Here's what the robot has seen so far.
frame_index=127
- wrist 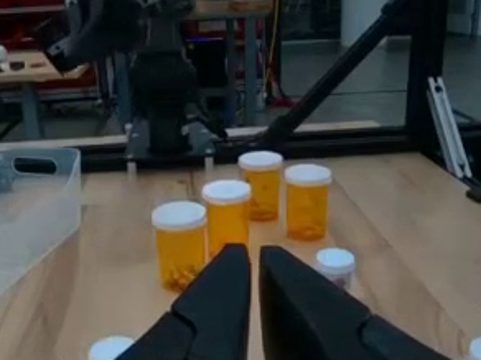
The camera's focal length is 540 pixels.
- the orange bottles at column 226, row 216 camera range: 19 in
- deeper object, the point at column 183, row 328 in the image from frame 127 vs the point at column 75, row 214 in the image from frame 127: the point at column 75, row 214 in the image from frame 127
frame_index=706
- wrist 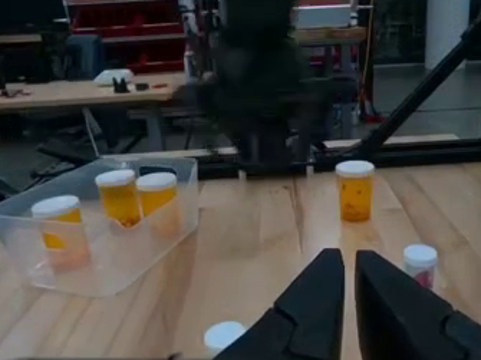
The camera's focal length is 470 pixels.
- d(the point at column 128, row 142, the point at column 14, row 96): 41 in
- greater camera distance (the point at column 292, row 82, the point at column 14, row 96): the point at column 14, row 96
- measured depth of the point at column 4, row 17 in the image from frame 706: 204 in
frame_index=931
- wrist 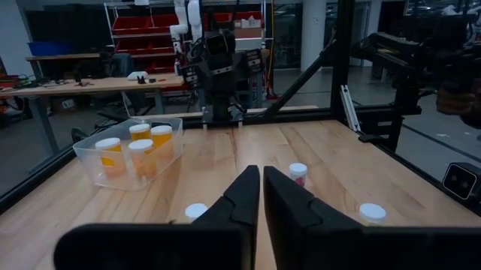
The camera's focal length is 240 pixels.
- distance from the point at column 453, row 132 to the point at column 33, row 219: 147 in
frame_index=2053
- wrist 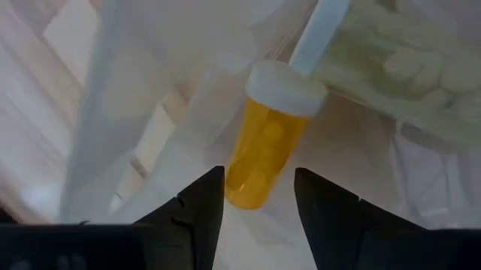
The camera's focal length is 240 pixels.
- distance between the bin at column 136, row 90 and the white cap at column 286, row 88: 3 in
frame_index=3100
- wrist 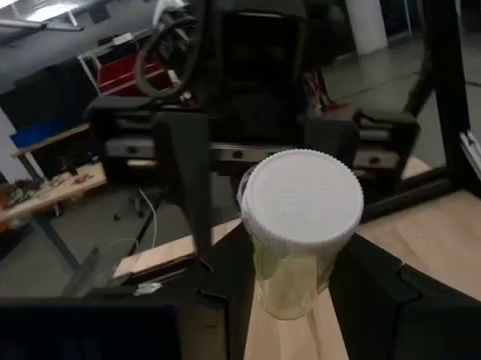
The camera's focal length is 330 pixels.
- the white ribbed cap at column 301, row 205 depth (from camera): 3 in
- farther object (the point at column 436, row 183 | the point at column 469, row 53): the point at column 469, row 53
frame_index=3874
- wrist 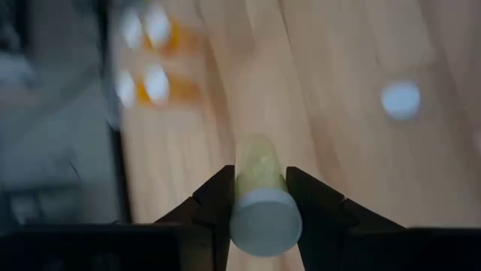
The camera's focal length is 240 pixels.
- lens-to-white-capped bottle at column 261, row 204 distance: 3 in
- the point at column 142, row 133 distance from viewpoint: 19 in
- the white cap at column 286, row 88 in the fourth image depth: 3 in
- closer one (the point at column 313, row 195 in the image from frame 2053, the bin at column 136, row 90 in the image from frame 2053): the point at column 313, row 195 in the image from frame 2053
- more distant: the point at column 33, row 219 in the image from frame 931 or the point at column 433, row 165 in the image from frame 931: the point at column 433, row 165 in the image from frame 931
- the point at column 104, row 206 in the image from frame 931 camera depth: 16 in
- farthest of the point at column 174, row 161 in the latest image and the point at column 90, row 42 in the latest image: the point at column 90, row 42 in the latest image
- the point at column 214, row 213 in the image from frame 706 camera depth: 25 in
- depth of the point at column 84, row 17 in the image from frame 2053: 4 in
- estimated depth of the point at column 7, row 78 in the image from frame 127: 89 in
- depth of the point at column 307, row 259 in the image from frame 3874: 3 in
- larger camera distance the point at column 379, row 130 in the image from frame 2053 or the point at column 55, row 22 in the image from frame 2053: the point at column 55, row 22 in the image from frame 2053
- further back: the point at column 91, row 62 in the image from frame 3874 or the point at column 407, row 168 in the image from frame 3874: the point at column 91, row 62 in the image from frame 3874
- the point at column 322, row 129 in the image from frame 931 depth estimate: 28 in
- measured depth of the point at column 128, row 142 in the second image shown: 141 in
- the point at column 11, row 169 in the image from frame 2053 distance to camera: 9 in
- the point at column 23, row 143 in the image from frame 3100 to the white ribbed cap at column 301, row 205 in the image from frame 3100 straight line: 203 in
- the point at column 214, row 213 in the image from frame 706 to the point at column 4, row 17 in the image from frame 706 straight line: 212 in
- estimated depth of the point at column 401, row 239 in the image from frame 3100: 20 in
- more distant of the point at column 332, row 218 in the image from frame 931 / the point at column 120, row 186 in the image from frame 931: the point at column 120, row 186 in the image from frame 931
